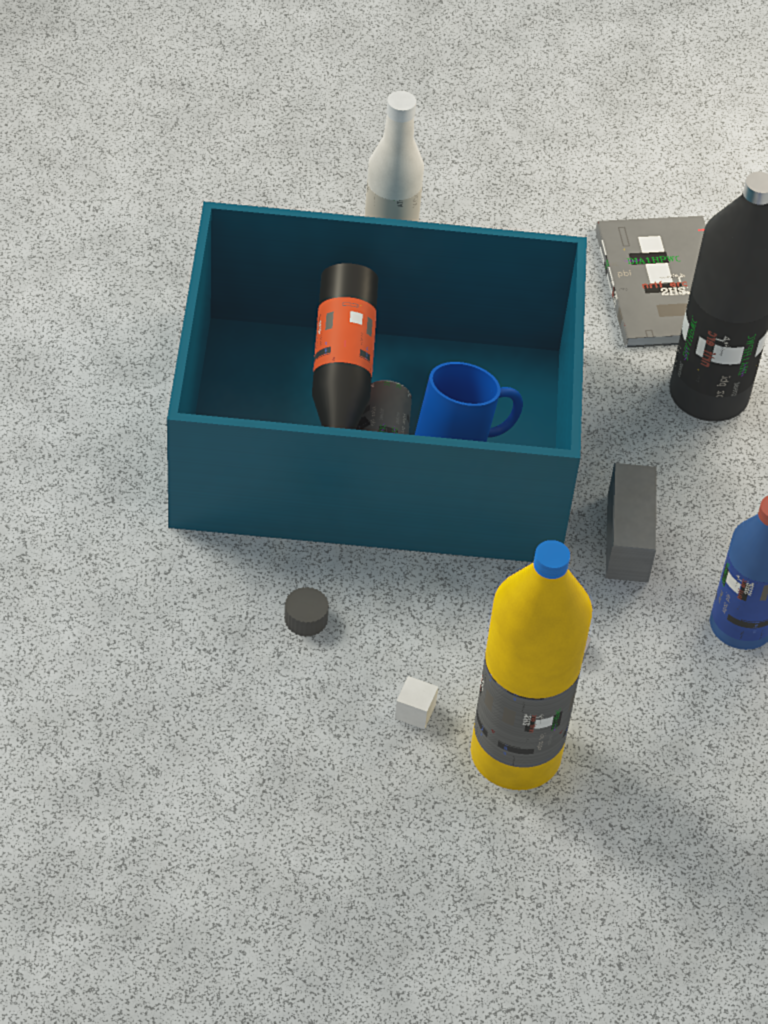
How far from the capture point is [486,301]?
8.649 feet

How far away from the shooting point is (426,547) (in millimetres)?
2503

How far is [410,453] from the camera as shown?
94.07 inches

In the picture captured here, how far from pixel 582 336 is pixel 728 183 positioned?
49.0 cm

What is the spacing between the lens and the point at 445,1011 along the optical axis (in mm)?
2191

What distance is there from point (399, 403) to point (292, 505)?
18.0cm

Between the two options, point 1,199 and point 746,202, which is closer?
point 746,202

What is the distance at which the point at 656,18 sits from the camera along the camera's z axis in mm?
3047

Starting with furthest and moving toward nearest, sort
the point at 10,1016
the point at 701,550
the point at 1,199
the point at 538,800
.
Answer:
1. the point at 1,199
2. the point at 701,550
3. the point at 538,800
4. the point at 10,1016

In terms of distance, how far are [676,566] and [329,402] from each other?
39.1 cm

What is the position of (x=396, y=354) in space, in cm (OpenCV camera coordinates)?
(1.4, -17.0, 267.1)

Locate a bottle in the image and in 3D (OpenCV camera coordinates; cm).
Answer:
(396,165), at (1.3, -36.9, 262.9)

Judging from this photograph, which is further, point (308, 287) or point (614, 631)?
point (308, 287)

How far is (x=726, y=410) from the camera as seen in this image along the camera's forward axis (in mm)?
2630

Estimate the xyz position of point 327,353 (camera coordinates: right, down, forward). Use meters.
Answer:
(-0.057, -0.161, 2.513)

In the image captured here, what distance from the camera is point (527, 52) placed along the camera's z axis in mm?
2994

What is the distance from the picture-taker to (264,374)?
8.668 feet

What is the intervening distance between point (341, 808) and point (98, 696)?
0.862 ft
